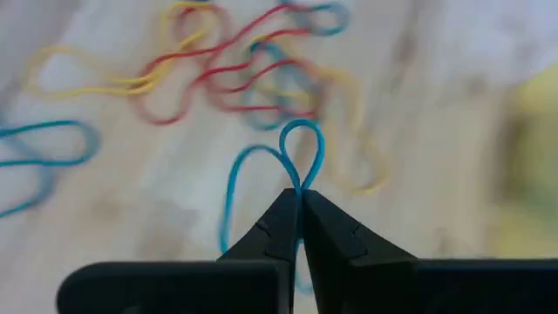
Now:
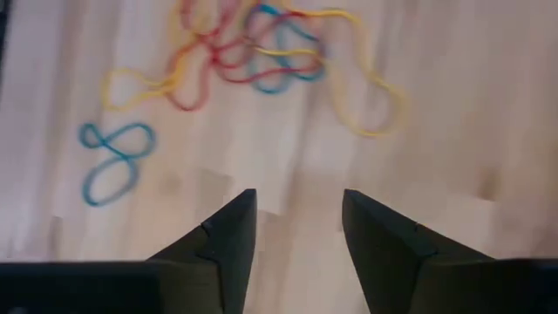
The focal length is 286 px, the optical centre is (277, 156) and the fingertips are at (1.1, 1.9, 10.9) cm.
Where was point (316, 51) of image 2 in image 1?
[313, 102]
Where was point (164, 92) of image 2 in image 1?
[127, 93]
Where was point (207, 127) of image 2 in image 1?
[176, 148]
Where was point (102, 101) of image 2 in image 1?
[23, 79]
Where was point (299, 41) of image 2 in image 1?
[299, 88]
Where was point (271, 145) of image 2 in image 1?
[253, 183]
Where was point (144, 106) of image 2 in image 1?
[92, 103]
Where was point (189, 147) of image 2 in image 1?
[146, 167]
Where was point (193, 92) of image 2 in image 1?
[168, 104]
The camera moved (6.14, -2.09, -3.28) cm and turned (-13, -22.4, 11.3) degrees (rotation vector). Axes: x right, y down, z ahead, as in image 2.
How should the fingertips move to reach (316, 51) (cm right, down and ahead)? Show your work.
Same point in image 1: (313, 102)
Lens distortion: small
Corrected for the turn = (313, 102) rotated by (13, 22.4, -11.3) degrees = (425, -3)
Shift in x = 425 - 316 = 109 px
Pixels from centre = 425 - 277 = 148 px
Depth = (focal length * move right - pixels from centre * move ahead) / shift = (286 * 6.14 - 148 * (-3.28)) / 109 = (1756.04 - (-485.44)) / 109 = 2241.48 / 109 = 20.6 cm
Right of the camera = (x - centre x) * depth / focal length = (316 - 277) * 20.6 / 286 = 2.8 cm
Down from the camera = (y - centre y) * depth / focal length = (51 - 156) * 20.6 / 286 = -7.6 cm
Offset = (right, down, depth) - fingertips = (2.8, -7.6, 20.6) - (1.1, 1.9, 10.9) = (1.7, -9.5, 9.7) cm
If I closed now, would that point be between the fingertips? no
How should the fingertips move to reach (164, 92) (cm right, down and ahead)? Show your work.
Same point in image 1: (127, 93)
Lens distortion: small
Corrected for the turn = (127, 93) rotated by (13, 22.4, -11.3) degrees = (231, 52)
Shift in x = 231 - 164 = 67 px
Pixels from centre = 231 - 277 = -46 px
Depth = (focal length * move right - pixels from centre * move ahead) / shift = (286 * 6.14 - (-46) * (-3.28)) / 67 = (1756.04 - 150.88) / 67 = 1605.16 / 67 = 24.0 cm
Right of the camera = (x - centre x) * depth / focal length = (164 - 277) * 24.0 / 286 = -9.5 cm
Down from the camera = (y - centre y) * depth / focal length = (92 - 156) * 24.0 / 286 = -5.4 cm
Offset = (right, down, depth) - fingertips = (-9.5, -5.4, 24.0) - (1.1, 1.9, 10.9) = (-10.6, -7.3, 13.1) cm
If I closed now, would that point be between the fingertips? no
